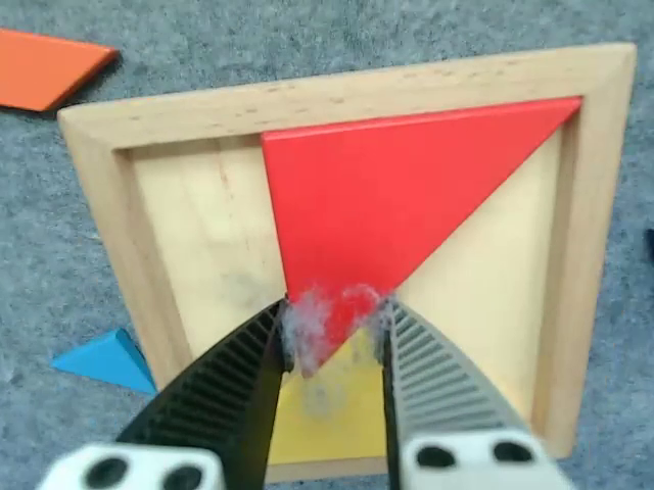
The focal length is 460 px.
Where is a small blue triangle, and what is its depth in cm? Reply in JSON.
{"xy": [112, 359], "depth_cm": 19.8}
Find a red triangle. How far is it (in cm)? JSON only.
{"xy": [369, 194], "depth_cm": 12.8}
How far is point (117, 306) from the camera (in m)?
0.199
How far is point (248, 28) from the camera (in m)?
0.168
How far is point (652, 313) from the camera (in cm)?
19.9
